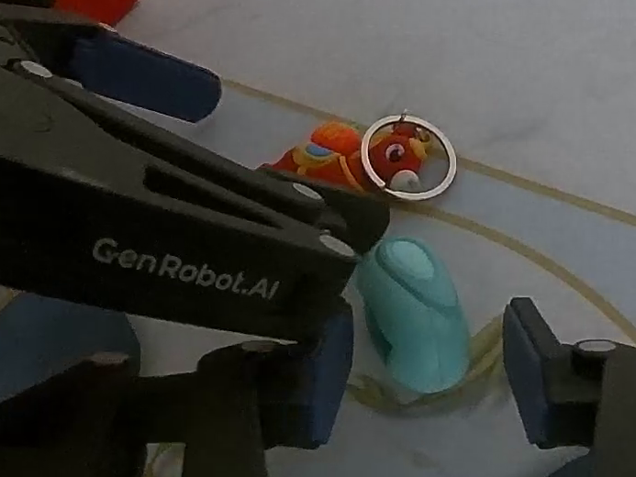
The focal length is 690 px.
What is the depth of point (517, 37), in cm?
24.4
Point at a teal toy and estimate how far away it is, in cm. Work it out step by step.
Location: (417, 315)
Endpoints: (384, 237), (443, 393)
Span in the image = √((443 − 384)² + (393 − 237)²) = 167 px
True span ≈ 3.9 cm
Depth = focal length × true span ÷ span in the image = 690 × 3.9 ÷ 167 = 16.1 cm
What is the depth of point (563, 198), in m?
0.20
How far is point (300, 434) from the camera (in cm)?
8.7
